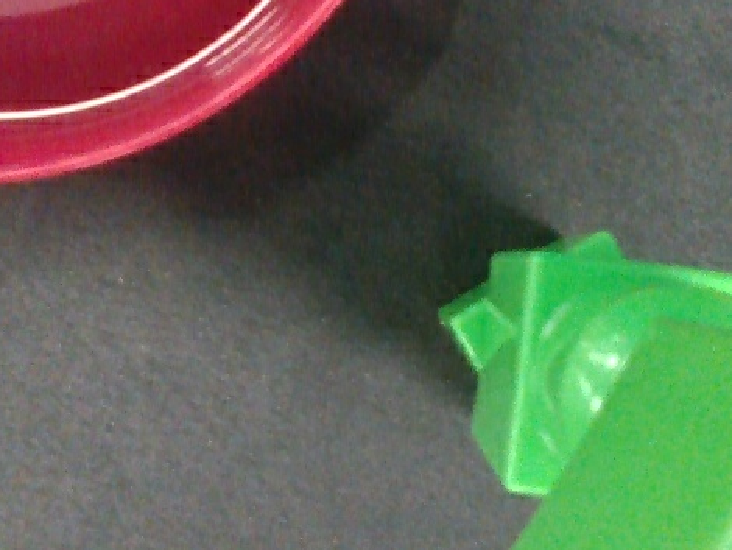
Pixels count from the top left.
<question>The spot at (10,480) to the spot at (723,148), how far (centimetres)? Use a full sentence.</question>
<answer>From the spot at (10,480) to the spot at (723,148) it is 16.1cm.</answer>
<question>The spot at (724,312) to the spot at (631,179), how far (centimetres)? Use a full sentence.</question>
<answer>From the spot at (724,312) to the spot at (631,179) it is 9.4cm.</answer>
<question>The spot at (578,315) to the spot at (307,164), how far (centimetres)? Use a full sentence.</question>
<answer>From the spot at (578,315) to the spot at (307,164) it is 9.3cm.</answer>
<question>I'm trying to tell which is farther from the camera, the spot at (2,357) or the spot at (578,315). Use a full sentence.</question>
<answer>Measured from the camera, the farther of the spot at (2,357) and the spot at (578,315) is the spot at (2,357).</answer>
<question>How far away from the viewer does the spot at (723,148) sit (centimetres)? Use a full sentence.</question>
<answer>The spot at (723,148) is at a depth of 19.3cm.</answer>
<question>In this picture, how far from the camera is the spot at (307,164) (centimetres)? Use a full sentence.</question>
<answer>In camera coordinates, the spot at (307,164) has a depth of 19.5cm.</answer>
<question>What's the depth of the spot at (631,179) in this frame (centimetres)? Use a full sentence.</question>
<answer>Looking through the camera, the spot at (631,179) is about 19.4cm away.</answer>
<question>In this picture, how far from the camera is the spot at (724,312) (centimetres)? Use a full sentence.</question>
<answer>The camera sees the spot at (724,312) at a depth of 10.5cm.</answer>
